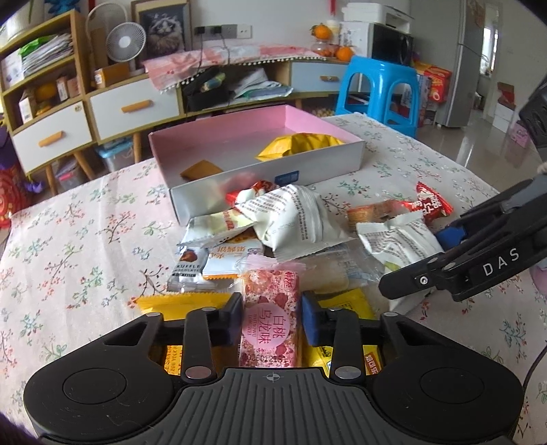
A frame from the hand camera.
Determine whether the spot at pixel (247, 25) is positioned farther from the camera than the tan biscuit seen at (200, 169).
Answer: yes
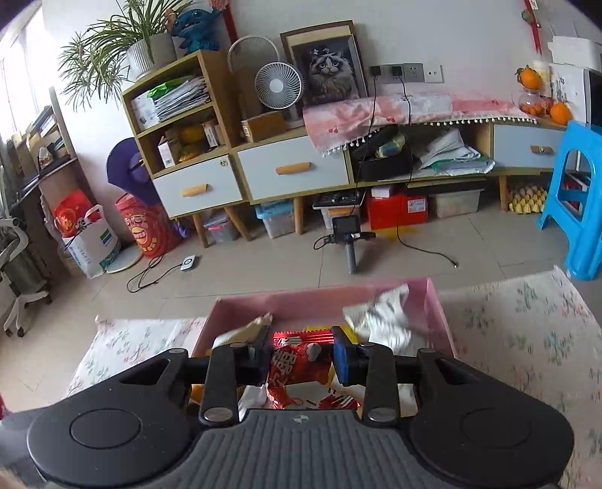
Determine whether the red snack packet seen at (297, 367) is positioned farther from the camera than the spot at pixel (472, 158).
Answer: no
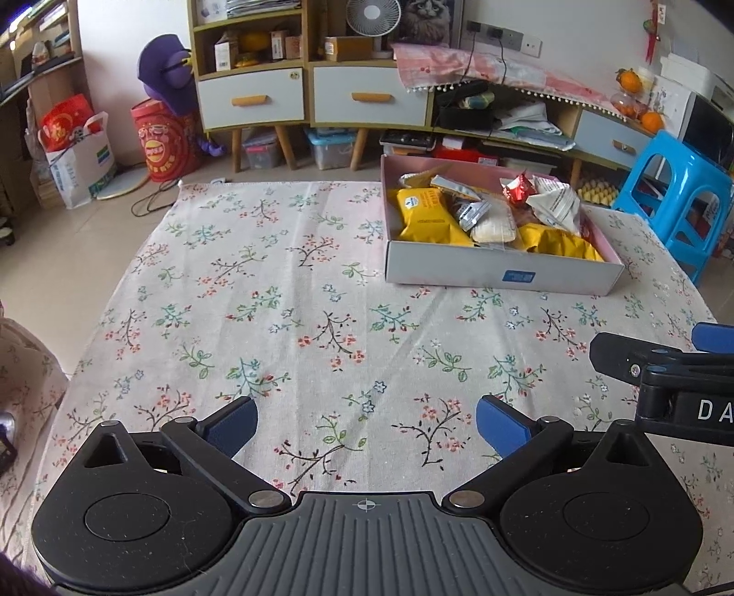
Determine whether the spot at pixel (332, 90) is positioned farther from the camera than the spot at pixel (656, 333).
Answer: yes
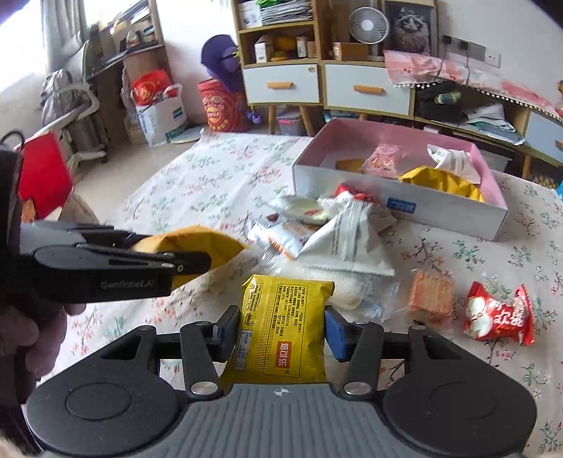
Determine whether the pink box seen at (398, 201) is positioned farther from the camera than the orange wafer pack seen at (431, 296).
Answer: yes
